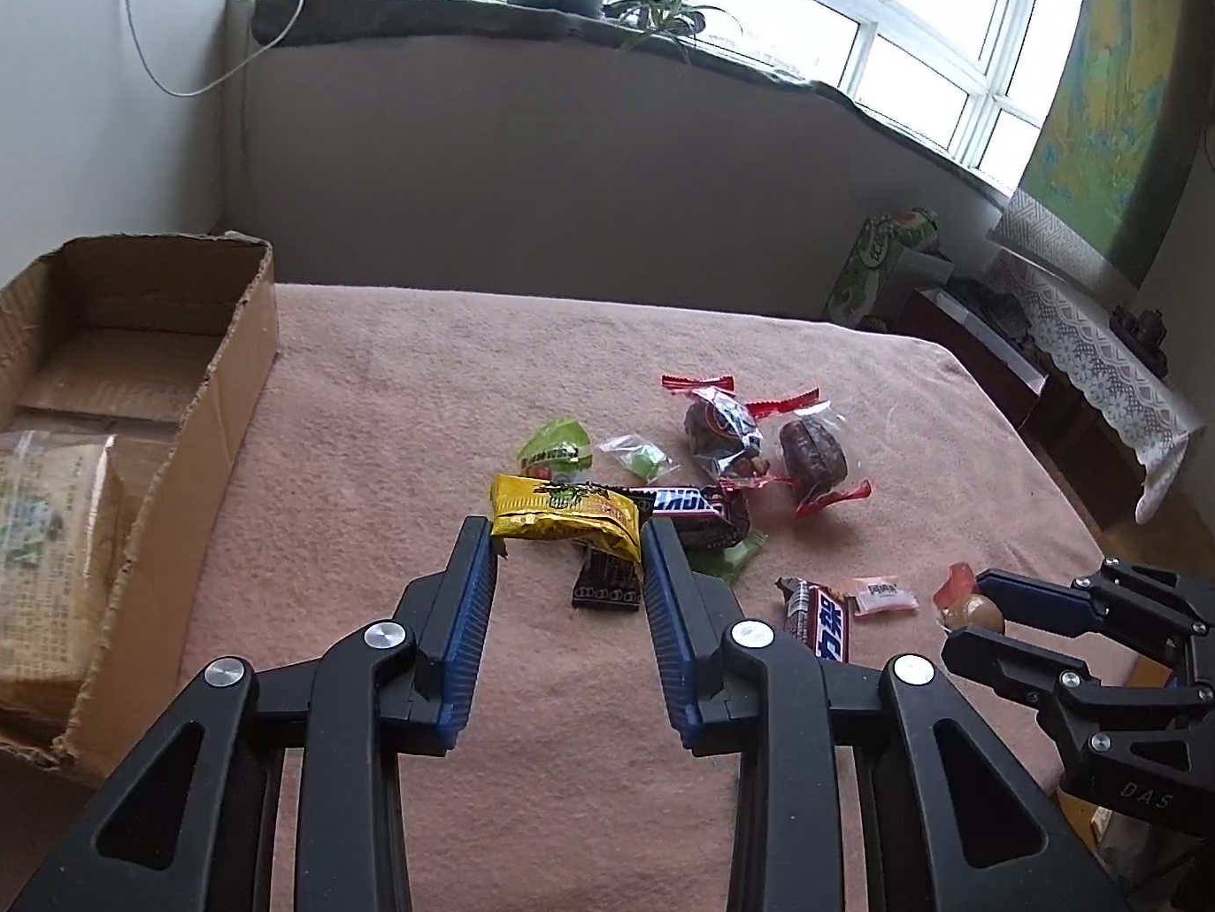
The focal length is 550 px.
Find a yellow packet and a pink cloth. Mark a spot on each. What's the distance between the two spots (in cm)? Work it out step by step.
Yellow packet: pixel (532, 508), depth ≈ 11.9 cm
Pink cloth: pixel (571, 824), depth ≈ 13.7 cm
Difference across the image ≈ 11.6 cm
Depth difference = 13.7 - 11.9 = 1.8 cm
Total distance = sqrt(difference across the image^2 + depth difference^2) = sqrt(11.6^2 + 1.8^2) = 11.7 cm
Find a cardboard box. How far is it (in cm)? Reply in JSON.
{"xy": [148, 341], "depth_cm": 25.3}
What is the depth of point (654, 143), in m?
0.740
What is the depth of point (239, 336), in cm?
20.0
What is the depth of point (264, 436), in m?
0.234
